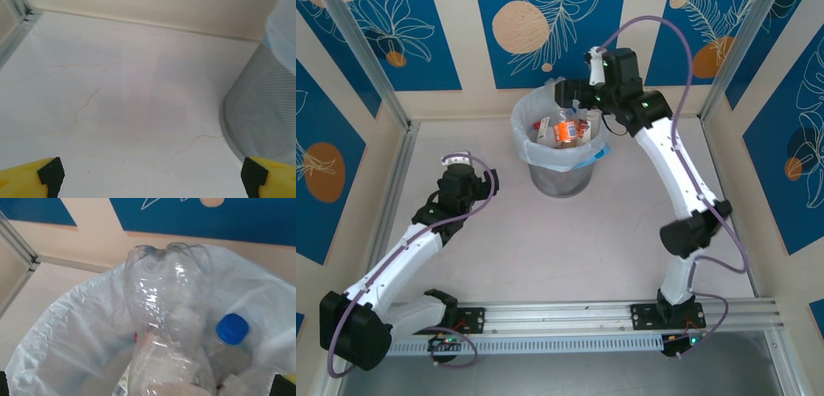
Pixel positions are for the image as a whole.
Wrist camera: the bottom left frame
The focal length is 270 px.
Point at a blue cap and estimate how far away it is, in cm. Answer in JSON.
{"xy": [232, 329], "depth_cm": 29.3}
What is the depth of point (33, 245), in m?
0.800
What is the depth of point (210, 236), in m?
0.467
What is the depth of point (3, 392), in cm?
9.3
